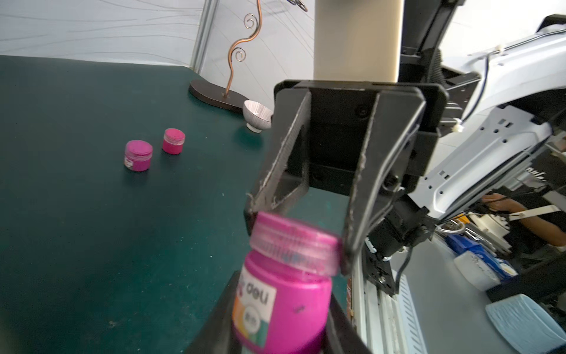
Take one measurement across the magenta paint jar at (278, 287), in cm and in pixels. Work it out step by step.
Actual size ≈ 3.2 cm
Opposite edges: (238, 279), (330, 298)
Apparent size = √((330 - 238)² + (298 - 279)²) = 94 px
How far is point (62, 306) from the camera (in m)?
0.171
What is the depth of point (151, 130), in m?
0.388
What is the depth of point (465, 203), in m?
0.359
